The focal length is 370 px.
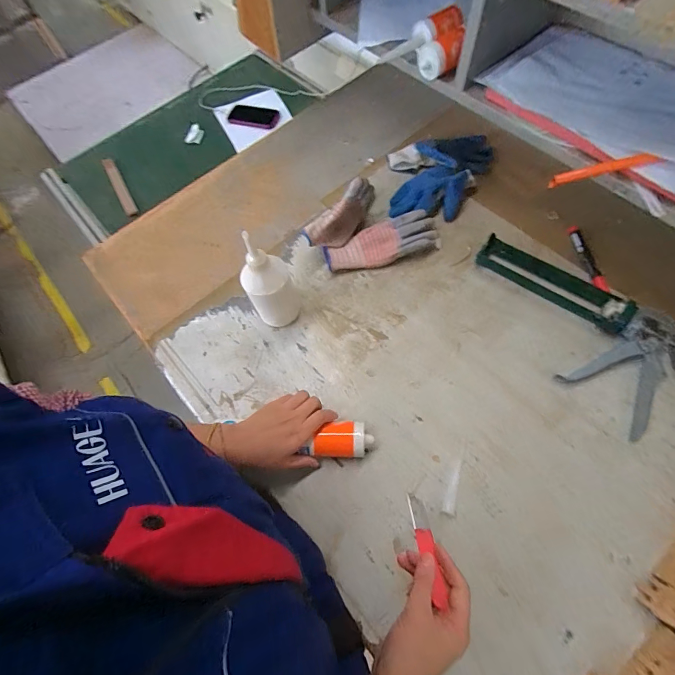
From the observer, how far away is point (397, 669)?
1.094 ft

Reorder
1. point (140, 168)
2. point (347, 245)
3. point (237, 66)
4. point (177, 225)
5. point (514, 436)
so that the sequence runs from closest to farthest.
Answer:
point (514, 436) < point (347, 245) < point (177, 225) < point (140, 168) < point (237, 66)

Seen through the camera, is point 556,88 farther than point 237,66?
No

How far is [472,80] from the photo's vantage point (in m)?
0.570

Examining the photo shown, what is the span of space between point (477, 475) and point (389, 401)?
0.514ft

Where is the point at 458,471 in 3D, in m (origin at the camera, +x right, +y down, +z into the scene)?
(0.169, 0.186, 0.520)

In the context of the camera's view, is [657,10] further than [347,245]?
No

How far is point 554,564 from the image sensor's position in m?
0.471

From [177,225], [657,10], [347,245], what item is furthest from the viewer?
[177,225]

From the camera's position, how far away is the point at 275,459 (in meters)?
0.470

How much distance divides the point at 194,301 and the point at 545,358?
59.3 cm

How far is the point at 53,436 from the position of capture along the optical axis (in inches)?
9.08

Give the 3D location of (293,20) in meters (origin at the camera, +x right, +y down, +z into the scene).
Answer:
(-0.088, -0.637, 0.749)

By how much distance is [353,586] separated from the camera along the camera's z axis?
0.473 meters

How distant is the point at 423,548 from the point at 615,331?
42.5 centimetres

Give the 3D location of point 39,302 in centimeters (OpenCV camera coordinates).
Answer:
(-180.0, -21.0, 224.5)

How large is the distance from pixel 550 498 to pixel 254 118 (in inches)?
53.62

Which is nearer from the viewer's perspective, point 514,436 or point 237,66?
point 514,436

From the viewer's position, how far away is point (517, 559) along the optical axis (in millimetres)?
479

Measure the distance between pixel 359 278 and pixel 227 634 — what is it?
53.3cm

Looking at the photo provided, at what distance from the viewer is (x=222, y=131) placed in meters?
1.239

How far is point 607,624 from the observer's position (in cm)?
43.5

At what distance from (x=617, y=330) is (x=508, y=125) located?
344mm
